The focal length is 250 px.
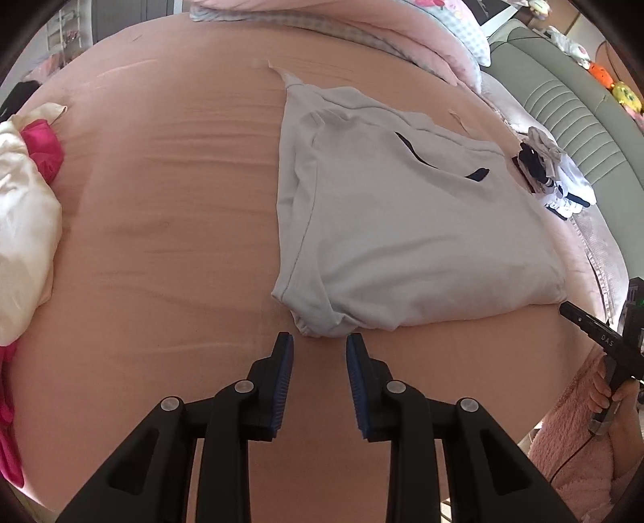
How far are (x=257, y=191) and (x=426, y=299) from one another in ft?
0.438

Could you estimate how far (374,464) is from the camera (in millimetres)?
111

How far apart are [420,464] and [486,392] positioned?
0.156 meters

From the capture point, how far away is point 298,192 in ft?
0.534

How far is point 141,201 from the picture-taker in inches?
5.42

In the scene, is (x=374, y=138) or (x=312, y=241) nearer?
(x=312, y=241)

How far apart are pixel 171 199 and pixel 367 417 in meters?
0.170

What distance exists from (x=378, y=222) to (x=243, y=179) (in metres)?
0.101

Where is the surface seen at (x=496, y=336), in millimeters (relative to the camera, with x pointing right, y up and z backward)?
(155, -53, -170)

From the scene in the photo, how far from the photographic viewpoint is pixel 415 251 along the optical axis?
0.156 meters

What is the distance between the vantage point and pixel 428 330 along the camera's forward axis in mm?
155

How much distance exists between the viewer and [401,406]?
0.067 meters

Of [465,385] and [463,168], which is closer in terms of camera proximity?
[465,385]

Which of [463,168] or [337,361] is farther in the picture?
[463,168]

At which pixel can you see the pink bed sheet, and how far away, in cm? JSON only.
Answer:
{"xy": [169, 209], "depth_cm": 14.1}

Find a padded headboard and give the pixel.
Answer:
(572, 113)

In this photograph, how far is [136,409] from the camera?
0.299 ft

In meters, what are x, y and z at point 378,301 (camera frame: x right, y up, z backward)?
(0.034, -0.015, -0.138)

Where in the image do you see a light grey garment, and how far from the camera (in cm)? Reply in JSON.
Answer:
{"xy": [407, 225], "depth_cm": 16.8}

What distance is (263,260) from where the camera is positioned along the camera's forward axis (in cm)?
14.4
